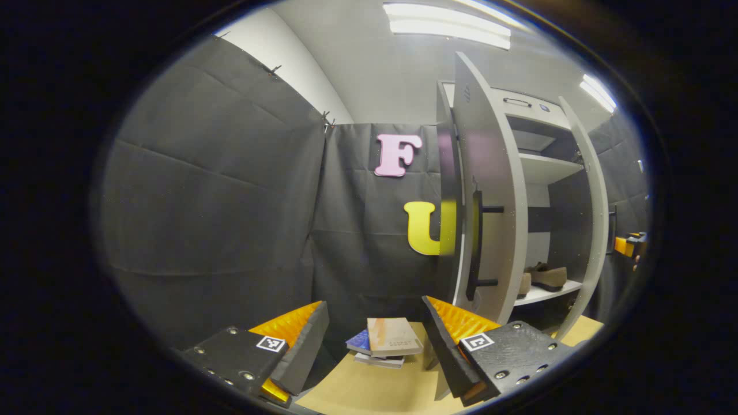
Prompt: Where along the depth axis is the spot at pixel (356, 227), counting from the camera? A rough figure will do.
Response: Around 113 cm

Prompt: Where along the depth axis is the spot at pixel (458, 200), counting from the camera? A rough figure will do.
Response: Around 44 cm

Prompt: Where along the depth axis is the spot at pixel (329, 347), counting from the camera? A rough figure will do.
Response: Around 97 cm

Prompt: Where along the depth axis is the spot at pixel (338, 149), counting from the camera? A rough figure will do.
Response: Around 128 cm

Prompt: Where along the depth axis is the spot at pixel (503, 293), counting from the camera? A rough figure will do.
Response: Around 15 cm

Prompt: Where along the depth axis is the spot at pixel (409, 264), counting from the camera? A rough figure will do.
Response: Around 104 cm

